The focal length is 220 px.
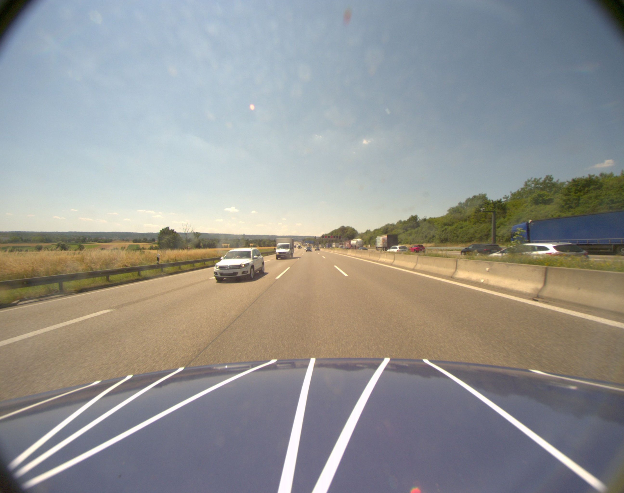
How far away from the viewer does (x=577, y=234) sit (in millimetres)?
21778

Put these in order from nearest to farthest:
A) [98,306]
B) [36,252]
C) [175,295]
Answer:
1. [98,306]
2. [175,295]
3. [36,252]

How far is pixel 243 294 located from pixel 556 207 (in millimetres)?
54928

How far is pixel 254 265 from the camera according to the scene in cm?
1167

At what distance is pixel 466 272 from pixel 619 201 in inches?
1566

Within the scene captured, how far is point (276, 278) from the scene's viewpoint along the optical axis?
11911mm

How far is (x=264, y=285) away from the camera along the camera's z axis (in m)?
9.95

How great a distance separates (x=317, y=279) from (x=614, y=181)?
180ft

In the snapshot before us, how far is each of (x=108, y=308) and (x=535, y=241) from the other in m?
38.0

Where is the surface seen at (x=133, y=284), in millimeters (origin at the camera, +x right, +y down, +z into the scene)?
(-9653, 1894, 11751)

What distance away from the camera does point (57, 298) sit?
8687 mm

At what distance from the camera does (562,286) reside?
5.29 m

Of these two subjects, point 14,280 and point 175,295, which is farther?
point 14,280

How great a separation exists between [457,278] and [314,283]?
19.5 ft

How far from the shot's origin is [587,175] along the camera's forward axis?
34228 millimetres

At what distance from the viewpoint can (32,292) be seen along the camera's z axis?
873cm

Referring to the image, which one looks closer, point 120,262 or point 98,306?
point 98,306

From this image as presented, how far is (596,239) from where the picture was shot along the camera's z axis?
2014 centimetres

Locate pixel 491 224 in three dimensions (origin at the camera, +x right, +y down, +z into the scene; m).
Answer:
(37.80, -5.17, 46.56)

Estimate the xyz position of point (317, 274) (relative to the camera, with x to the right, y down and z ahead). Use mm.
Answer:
(236, 1498, 13044)

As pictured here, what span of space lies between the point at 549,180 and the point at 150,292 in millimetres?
78186

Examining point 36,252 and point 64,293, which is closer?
point 64,293

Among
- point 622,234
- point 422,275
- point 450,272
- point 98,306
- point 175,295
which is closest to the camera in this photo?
point 98,306
